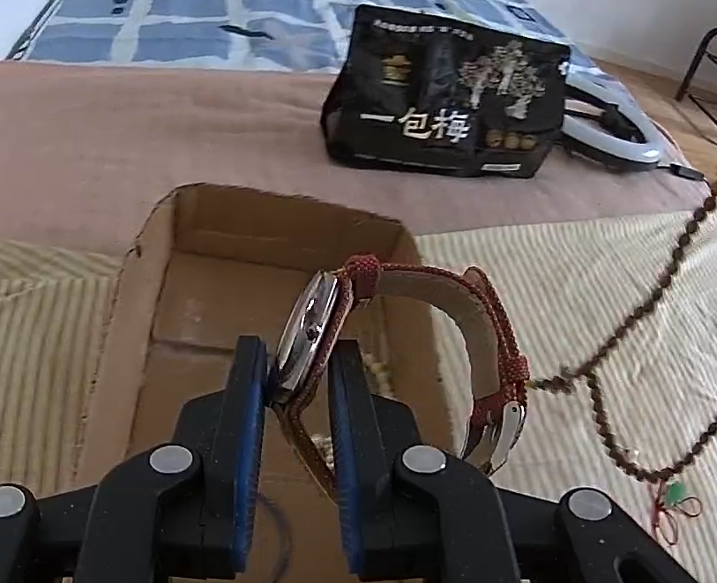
Please compare the point at (169, 396) and the point at (127, 157) and say which is nearer to the camera.
the point at (169, 396)
The point at (169, 396) is how far from the point at (127, 157)?
242 millimeters
How far is it from the point at (190, 476) over to the point at (548, 563)?
55 millimeters
